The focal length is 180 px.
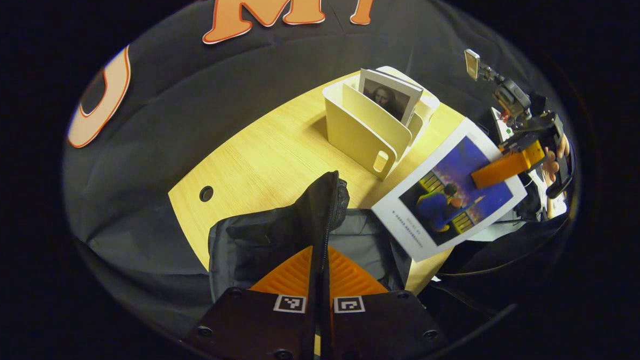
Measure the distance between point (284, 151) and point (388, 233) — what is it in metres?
0.399

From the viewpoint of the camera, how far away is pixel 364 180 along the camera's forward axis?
47.2 cm

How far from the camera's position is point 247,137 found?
1.856 ft

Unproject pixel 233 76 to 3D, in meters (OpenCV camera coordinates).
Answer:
(-0.244, -0.335, 0.356)

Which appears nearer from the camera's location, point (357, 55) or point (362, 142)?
point (362, 142)

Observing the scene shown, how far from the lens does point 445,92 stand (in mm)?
858

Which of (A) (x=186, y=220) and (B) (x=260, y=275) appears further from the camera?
(A) (x=186, y=220)

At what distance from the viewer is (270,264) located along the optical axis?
0.328 metres

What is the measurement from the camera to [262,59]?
371 millimetres

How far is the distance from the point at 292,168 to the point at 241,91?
32.9 cm

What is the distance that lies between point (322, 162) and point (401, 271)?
39.7 cm

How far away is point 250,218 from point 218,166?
10.94 inches

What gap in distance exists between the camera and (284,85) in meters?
0.542

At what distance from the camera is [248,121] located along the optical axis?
0.570 metres

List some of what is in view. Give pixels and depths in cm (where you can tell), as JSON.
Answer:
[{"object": "blue-covered book", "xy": [448, 198]}, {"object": "wooden table", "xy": [265, 157], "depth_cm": 52.0}, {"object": "black schoolbag", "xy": [265, 238], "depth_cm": 35.8}, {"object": "bookshelf", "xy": [362, 136], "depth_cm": 38.7}, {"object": "portrait-covered book", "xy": [389, 95], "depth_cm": 36.8}]

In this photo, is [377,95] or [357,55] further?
[357,55]

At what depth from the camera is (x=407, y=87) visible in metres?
0.313

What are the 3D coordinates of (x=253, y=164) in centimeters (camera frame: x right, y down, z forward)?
(-21.0, -5.5, 50.9)
